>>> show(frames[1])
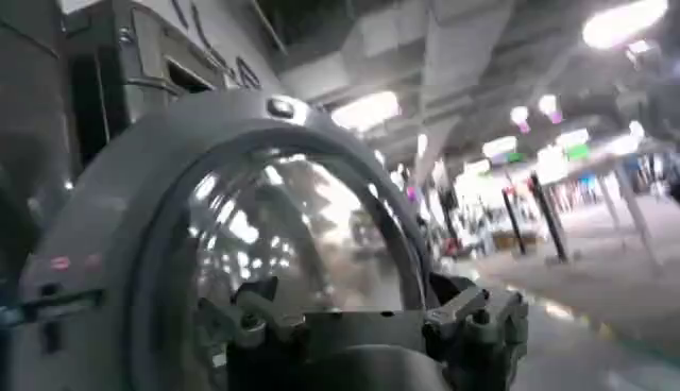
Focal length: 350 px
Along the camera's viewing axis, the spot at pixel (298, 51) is 501 cm out.
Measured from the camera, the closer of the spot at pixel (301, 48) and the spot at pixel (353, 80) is the spot at pixel (301, 48).
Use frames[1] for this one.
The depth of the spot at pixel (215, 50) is 299 cm.
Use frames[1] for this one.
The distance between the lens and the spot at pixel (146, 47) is 48 cm.
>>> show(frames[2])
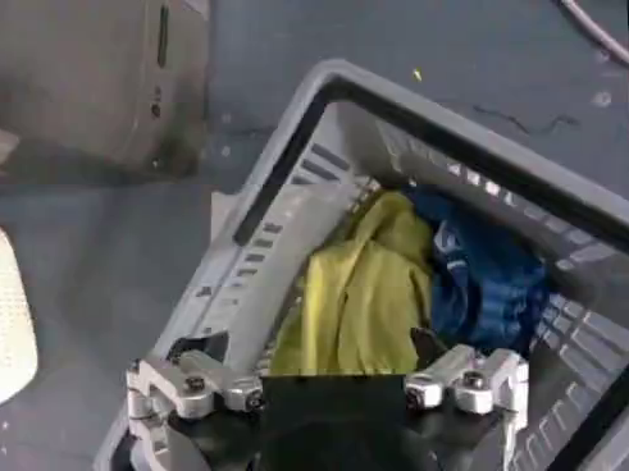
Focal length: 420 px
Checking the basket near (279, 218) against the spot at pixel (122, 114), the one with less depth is the basket near (279, 218).
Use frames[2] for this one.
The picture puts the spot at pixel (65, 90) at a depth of 41 cm.
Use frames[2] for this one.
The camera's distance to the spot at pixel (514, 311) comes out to 34 cm.
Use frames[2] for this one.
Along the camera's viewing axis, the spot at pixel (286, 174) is 33 cm out.
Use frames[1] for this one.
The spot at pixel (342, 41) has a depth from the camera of 481 cm.
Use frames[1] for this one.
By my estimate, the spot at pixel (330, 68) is 517 cm from the camera.
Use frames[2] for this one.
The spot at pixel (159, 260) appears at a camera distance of 62 cm.
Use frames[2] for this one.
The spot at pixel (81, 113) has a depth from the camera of 44 cm.
